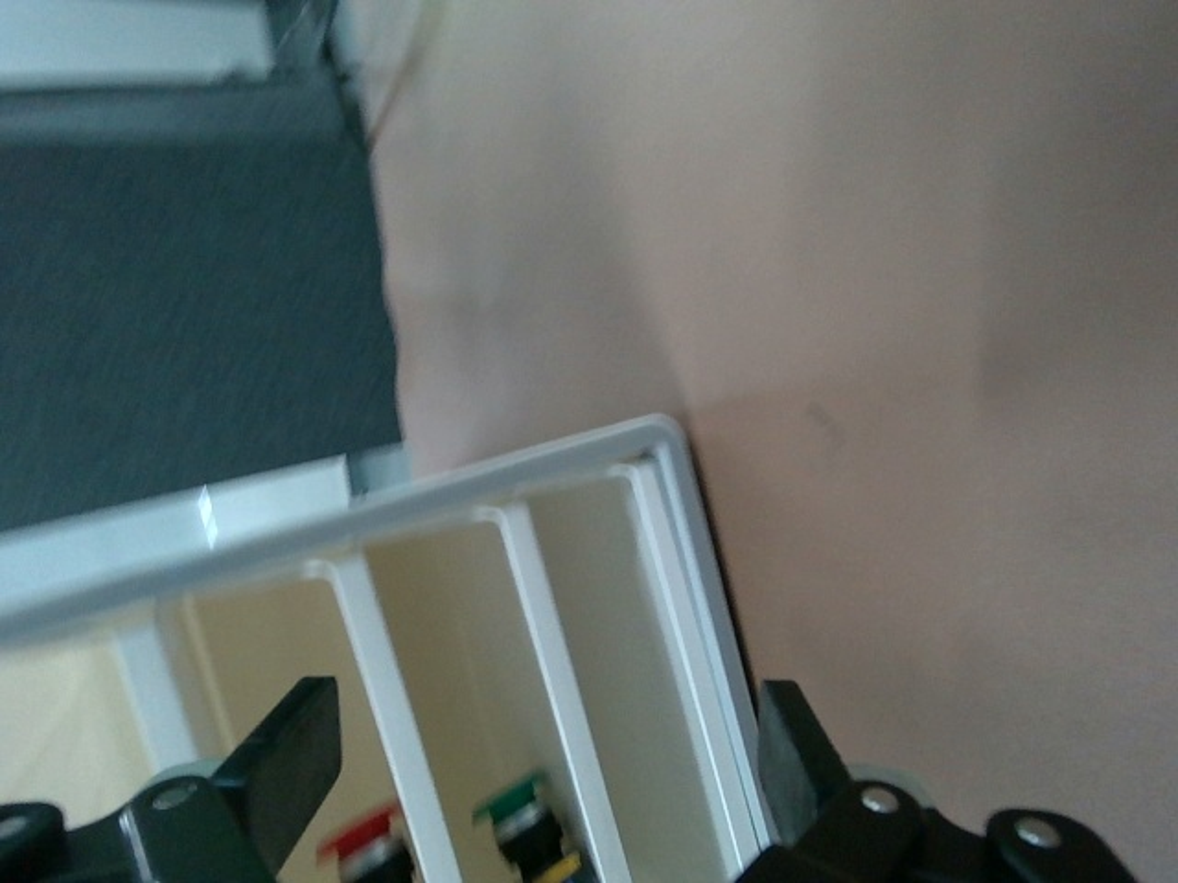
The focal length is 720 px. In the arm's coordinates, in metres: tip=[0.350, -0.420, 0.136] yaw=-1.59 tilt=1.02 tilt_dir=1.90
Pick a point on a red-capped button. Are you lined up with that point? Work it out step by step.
Red-capped button: pixel (363, 837)
Spot straight below the gripper: (919, 542)
Offset right in the picture ≈ -0.107 m
Offset up in the picture ≈ -0.127 m
Picture right, in the arm's axes = (cos(yaw), sin(yaw)) = (cos(-1.59), sin(-1.59)) = (-0.019, -1.000)
Picture up, in the arm's axes = (-sin(yaw), cos(yaw)) = (1.000, -0.019)
Move = offset right × picture right + offset up × picture up = -0.107 × (-0.019, -1.000) + (-0.127) × (1.000, -0.019) = (-0.125, 0.109) m
Goal = tip + move = (0.350, -0.420) + (-0.125, 0.109) = (0.225, -0.311) m
Length of the move = √((-0.125)² + 0.109²) = 0.166 m
Lined up (within 0.02 m)? 0.166 ≥ 0.02, so no
